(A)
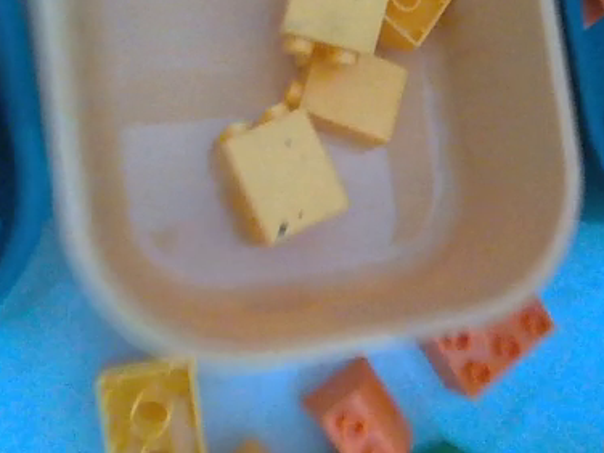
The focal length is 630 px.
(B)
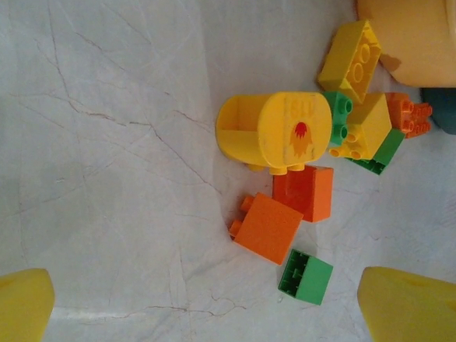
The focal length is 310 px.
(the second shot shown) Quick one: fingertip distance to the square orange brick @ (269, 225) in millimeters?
Roughly 86 mm.
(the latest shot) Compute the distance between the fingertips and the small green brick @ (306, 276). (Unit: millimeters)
Roughly 147 mm.
